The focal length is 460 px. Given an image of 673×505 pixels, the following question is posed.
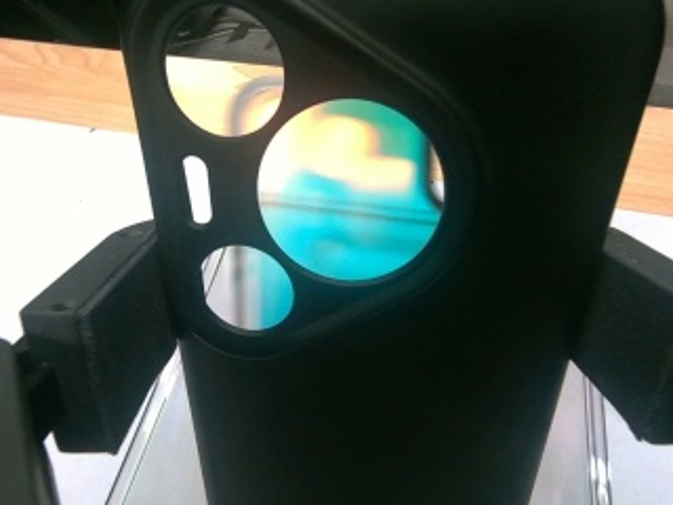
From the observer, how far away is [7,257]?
222mm

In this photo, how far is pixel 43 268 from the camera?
0.709ft

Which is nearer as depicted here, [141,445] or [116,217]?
[141,445]

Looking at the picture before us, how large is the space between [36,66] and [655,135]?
0.433 meters

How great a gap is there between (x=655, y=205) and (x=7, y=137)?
371 mm

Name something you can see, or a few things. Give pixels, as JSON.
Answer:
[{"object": "black phone case", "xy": [522, 158]}]

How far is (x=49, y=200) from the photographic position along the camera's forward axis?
24.1 centimetres

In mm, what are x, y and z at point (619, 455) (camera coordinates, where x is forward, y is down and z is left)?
(152, 67, -94)

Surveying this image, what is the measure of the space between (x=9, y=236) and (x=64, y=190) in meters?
0.036

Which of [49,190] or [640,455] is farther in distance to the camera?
[49,190]

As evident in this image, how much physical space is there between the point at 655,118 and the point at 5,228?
14.41 inches

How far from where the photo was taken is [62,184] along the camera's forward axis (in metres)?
0.247

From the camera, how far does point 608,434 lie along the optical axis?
156 millimetres

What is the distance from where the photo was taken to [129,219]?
0.230m

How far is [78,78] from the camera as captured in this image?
33.6 centimetres

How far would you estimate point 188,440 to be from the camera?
0.167 m

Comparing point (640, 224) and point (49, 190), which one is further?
point (49, 190)

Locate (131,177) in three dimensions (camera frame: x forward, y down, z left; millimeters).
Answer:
(245, -41, 112)
